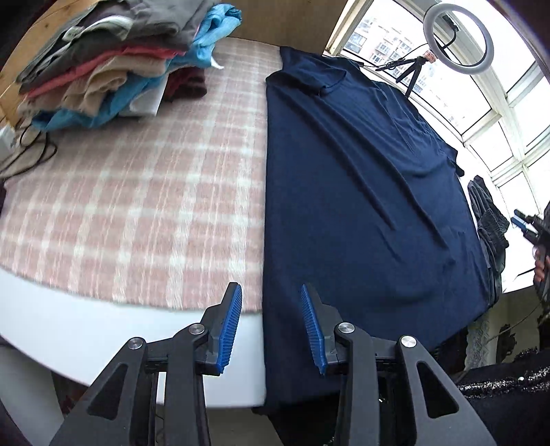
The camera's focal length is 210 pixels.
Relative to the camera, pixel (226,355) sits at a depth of 7.2 centimetres.
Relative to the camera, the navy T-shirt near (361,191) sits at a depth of 23.0 centimetres.
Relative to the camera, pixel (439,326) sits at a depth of 18.8 centimetres.
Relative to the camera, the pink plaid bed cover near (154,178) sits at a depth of 17.2 centimetres.
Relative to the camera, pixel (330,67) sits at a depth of 36.4 centimetres.
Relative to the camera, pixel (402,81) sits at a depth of 55.0 centimetres.
